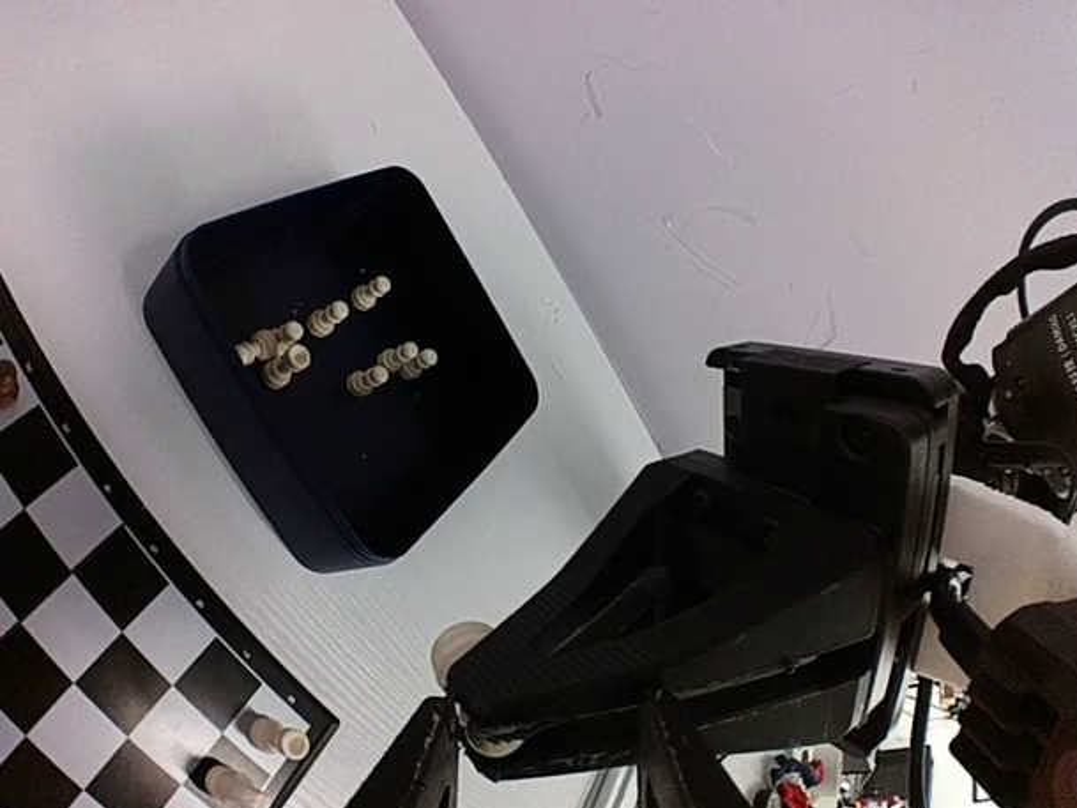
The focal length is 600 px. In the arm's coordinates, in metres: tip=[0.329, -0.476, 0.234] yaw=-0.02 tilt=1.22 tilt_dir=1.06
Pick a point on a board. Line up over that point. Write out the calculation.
Board: at (135, 679)
Spot straight below the gripper: (548, 725)
Gap right in the image ≈ -0.015 m
Gap up in the image ≈ 0.001 m
Image right, in the arm's axes = (cos(yaw), sin(yaw)) = (cos(-0.02), sin(-0.02)) = (1.000, -0.020)
Image up, in the arm's axes = (-sin(yaw), cos(yaw)) = (0.020, 1.000)
Move = gap right * image right + gap up * image up = -0.015 * (1.000, -0.020) + 0.001 * (0.020, 1.000) = (-0.015, 0.001) m
New position = tip + move = (0.329, -0.476) + (-0.015, 0.001) = (0.314, -0.475) m
Length of the move = sqrt((-0.015)^2 + 0.001^2) = 0.015 m
Already lined up (within 0.02 m)? 0.015 < 0.02, so yes
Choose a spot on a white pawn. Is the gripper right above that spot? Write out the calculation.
White pawn: at (324, 319)
Spot straight below the gripper: (548, 725)
Gap right in the image ≈ 0.037 m (measured parallel to the ground, though from here the point appears left of the landing spot)
Gap up in the image ≈ 0.213 m
Image right, in the arm's axes = (cos(yaw), sin(yaw)) = (cos(-0.02), sin(-0.02)) = (1.000, -0.020)
Image up, in the arm's axes = (-sin(yaw), cos(yaw)) = (0.020, 1.000)
Move = gap right * image right + gap up * image up = 0.037 * (1.000, -0.020) + 0.213 * (0.020, 1.000) = (0.041, 0.212) m
New position = tip + move = (0.329, -0.476) + (0.041, 0.212) = (0.370, -0.264) m
Length of the move = sqrt(0.041^2 + 0.212^2) = 0.216 m
Lined up (within 0.02 m)? 0.216 >= 0.02, so no
